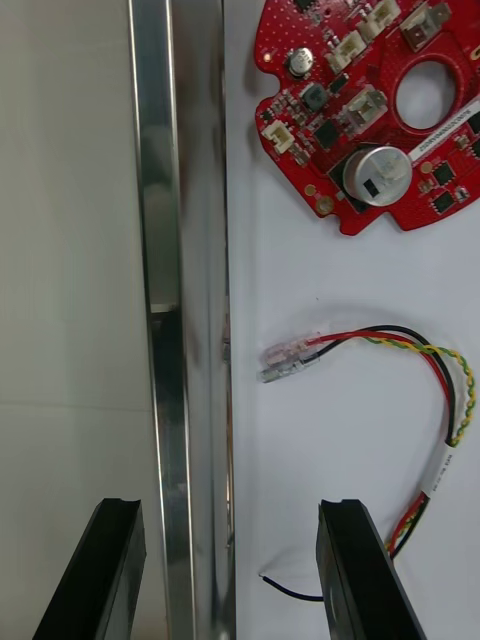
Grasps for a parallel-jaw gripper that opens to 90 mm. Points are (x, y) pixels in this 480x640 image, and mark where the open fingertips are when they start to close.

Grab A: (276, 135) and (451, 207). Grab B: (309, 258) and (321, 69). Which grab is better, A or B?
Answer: A

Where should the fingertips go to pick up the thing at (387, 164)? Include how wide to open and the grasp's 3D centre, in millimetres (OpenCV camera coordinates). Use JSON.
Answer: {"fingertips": [[348, 235], [387, 106]], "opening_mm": 38, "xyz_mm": [41, -44, 119]}

